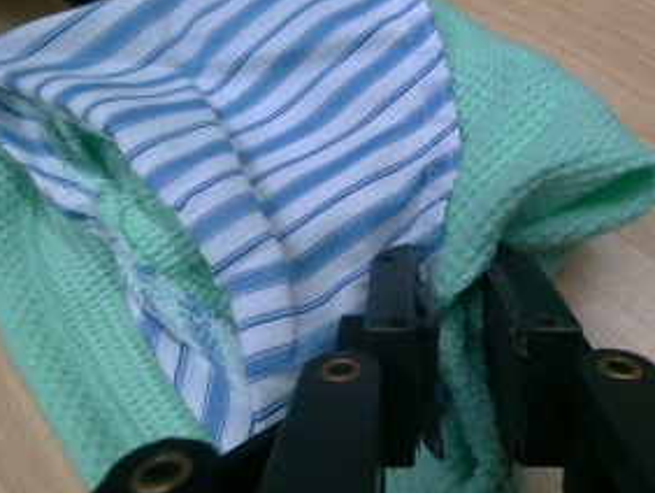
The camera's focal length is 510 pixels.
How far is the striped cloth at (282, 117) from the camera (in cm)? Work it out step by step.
True span ≈ 8.5 cm
Opposite edges: (110, 243), (428, 12)
Span in the image = √((428 − 110)² + (243 − 12)²) = 393 px
Depth = focal length × true span ÷ span in the image = 510 × 8.5 ÷ 393 = 11.0 cm
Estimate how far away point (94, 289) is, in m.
0.103
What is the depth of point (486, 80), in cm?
10.6
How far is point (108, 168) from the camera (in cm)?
10.4
